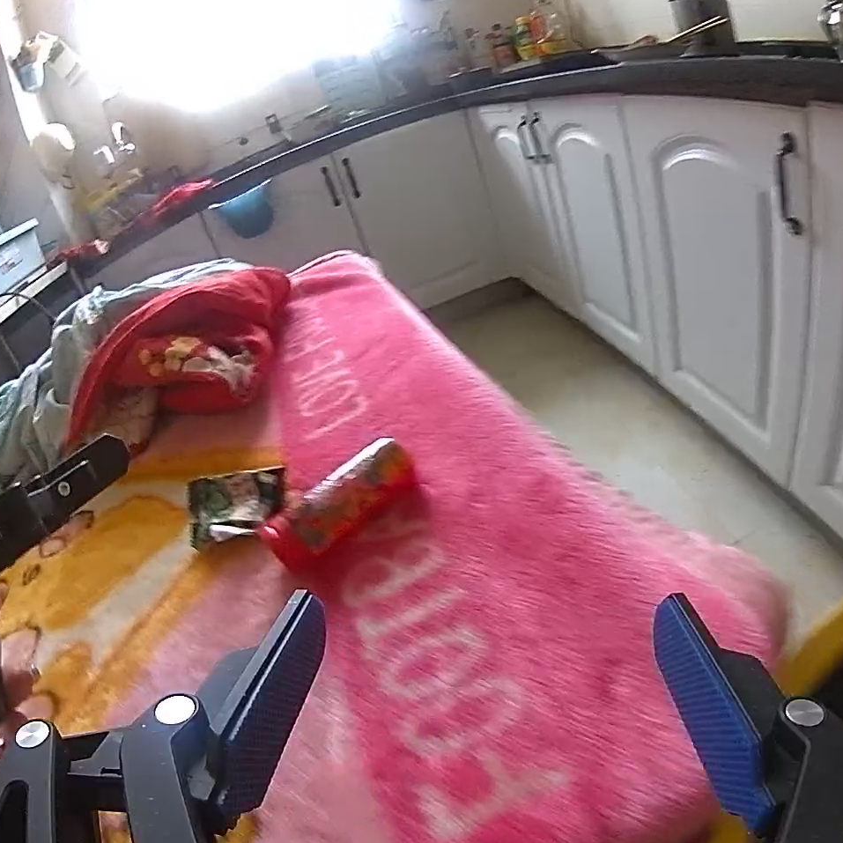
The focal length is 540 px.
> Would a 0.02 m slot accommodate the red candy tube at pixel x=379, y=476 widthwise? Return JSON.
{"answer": false}
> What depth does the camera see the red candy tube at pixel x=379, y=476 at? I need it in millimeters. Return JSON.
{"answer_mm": 286}
